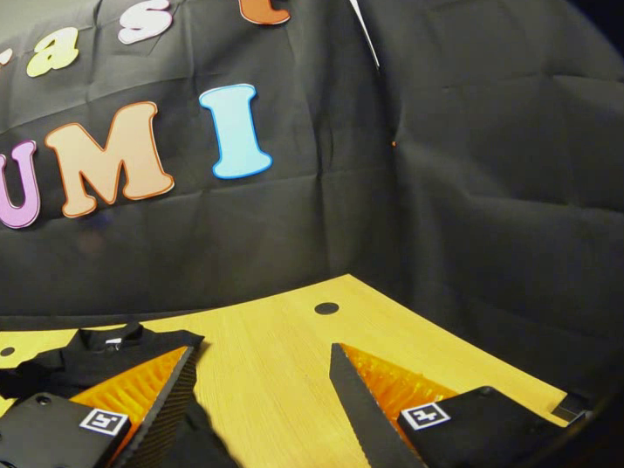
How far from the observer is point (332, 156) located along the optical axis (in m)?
0.77

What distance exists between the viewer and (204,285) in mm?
730

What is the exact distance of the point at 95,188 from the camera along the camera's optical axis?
1.992 feet

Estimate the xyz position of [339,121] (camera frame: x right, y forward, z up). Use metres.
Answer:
(0.092, 0.764, 0.359)

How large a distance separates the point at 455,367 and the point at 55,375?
672 mm

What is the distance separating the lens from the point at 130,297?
0.67 m

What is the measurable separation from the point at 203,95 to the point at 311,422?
838 millimetres

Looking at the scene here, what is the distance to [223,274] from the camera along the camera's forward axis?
2.426 feet

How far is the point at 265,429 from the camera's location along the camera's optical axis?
0.27m

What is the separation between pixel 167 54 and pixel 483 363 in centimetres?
108.5

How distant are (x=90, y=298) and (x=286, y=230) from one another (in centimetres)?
62.3

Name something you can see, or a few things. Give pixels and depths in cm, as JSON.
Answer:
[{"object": "garment", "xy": [99, 349], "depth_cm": 42.4}]

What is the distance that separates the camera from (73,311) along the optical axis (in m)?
0.61

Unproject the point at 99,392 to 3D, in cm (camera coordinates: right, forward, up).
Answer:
(-7.9, 7.2, -7.2)

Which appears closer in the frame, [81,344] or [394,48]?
[81,344]

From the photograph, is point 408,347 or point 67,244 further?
point 67,244

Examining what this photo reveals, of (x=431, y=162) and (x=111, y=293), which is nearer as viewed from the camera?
(x=111, y=293)

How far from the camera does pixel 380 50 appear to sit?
76.9cm
